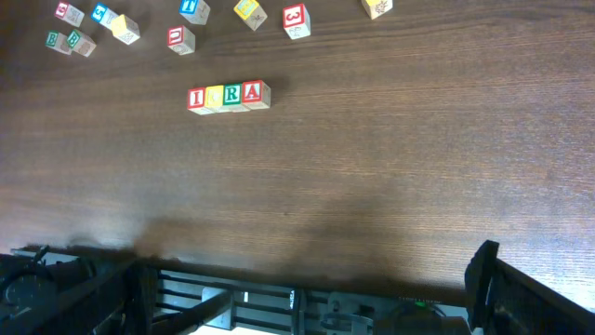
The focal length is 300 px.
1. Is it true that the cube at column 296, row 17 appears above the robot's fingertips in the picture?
Yes.
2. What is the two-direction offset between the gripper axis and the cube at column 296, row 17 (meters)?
0.001 meters to the left, 0.087 meters up.
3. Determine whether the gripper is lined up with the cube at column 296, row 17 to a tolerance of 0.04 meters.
No.
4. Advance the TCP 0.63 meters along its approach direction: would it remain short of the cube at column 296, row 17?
No.
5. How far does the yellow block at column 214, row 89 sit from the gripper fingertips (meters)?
0.386 meters.
